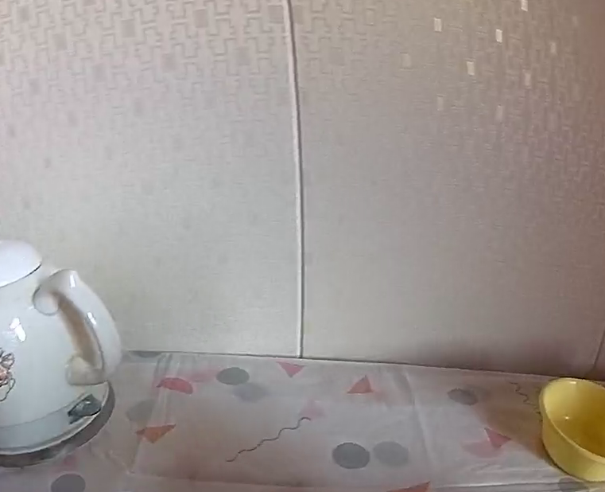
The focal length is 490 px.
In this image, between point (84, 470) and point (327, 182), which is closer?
point (84, 470)

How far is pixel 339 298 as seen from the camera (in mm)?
494

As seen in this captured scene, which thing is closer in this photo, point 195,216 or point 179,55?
point 179,55

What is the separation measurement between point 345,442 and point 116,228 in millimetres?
288

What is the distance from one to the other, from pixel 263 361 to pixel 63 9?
1.311 ft

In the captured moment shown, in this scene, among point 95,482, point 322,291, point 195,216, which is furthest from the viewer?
point 322,291

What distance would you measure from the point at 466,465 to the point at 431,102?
31.5 centimetres

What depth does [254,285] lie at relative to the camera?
1.582 ft

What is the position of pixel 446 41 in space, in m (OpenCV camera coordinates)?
(0.141, -0.196, 0.417)

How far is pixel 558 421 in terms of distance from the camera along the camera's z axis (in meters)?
0.404

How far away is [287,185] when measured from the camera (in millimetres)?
453

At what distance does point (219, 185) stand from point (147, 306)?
5.74 inches

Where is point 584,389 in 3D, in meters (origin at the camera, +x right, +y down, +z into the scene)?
(0.288, 0.115, 0.415)

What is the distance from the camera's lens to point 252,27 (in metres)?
0.402

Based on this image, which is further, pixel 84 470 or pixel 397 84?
pixel 397 84

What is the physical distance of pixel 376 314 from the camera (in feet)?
1.650

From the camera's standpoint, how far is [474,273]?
0.495 m

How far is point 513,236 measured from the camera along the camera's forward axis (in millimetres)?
485

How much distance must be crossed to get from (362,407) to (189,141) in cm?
28.5

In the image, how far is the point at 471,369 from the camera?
0.507 meters

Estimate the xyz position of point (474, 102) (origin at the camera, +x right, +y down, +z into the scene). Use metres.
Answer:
(0.167, -0.144, 0.438)

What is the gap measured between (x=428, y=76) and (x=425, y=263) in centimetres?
18.4

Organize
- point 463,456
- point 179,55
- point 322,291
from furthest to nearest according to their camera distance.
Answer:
point 322,291
point 179,55
point 463,456
